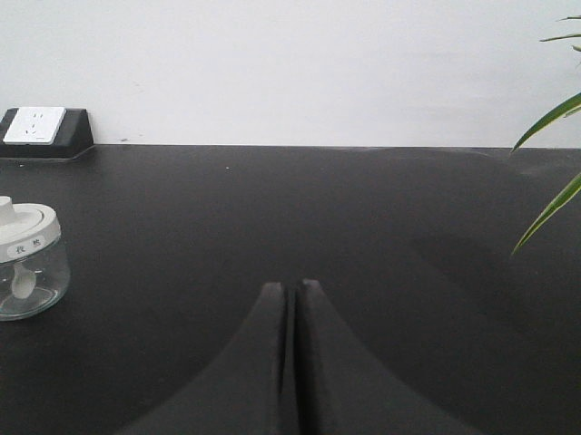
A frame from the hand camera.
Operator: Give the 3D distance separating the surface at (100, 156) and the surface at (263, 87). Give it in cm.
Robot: I get 31.8 centimetres.
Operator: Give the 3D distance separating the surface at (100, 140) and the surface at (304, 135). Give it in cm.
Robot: I get 39.6 centimetres.
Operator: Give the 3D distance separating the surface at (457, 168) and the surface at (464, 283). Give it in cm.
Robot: I get 34.8 centimetres.
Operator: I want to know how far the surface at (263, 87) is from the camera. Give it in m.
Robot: Roughly 0.815 metres.
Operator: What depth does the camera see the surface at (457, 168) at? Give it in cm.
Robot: The surface at (457, 168) sits about 73.6 centimetres away.
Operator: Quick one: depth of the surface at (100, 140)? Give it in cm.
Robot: Somewhere near 86.7 centimetres.
